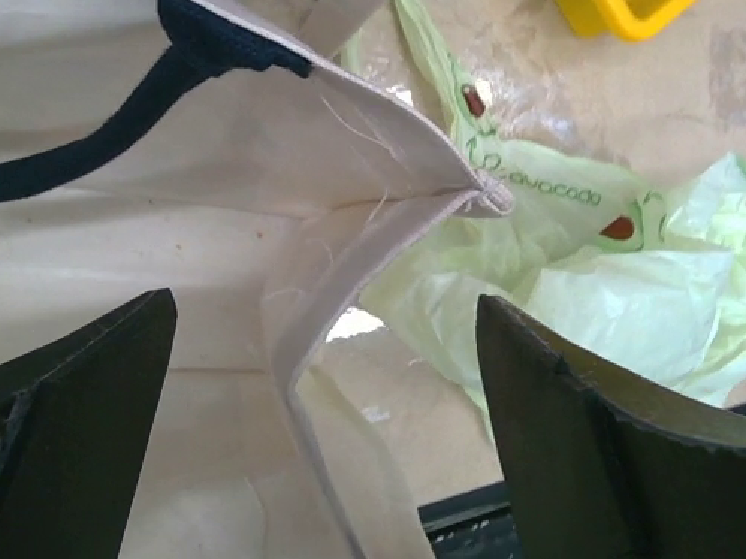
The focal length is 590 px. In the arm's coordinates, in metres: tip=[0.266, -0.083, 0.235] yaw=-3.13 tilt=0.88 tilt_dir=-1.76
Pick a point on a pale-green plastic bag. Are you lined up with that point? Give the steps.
Pale-green plastic bag: at (701, 283)
Where the gripper would land, going straight down: (255, 250)
Error right in the picture ~ 0.186 m
Error up in the picture ~ -0.009 m
Picture right, in the arm's axes = (cos(yaw), sin(yaw)) = (cos(-3.13), sin(-3.13)) = (-1.000, -0.012)
Picture up, in the arm's axes = (-sin(yaw), cos(yaw)) = (0.012, -1.000)
Move = error right * picture right + error up * picture up = 0.186 * (-1.000, -0.012) + (-0.009) * (0.012, -1.000) = (-0.186, 0.007) m
Goal = tip + move = (0.266, -0.083) + (-0.186, 0.007) = (0.080, -0.076) m
Length of the move = sqrt((-0.186)**2 + 0.007**2) = 0.186 m
Lined up (within 0.02 m)? 0.186 >= 0.02, so no
